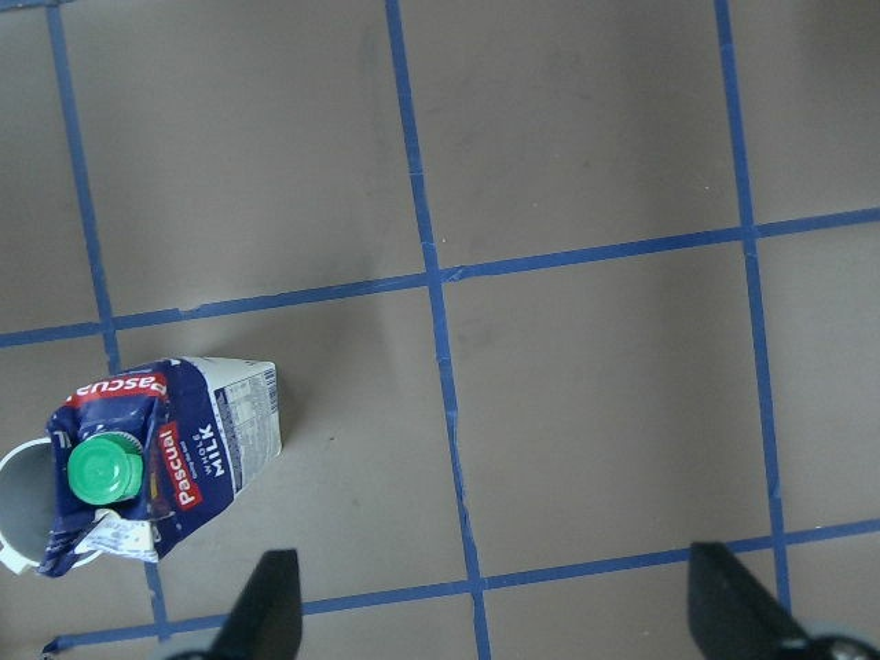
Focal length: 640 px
Determine the left-right offset of the milk from the fingertips.
1: right by 14.8 cm 2: left by 14.8 cm
2
What's the remaining forward stroke to the milk?
1: 58.9 cm 2: 13.4 cm 3: 22.0 cm 4: 36.0 cm
2
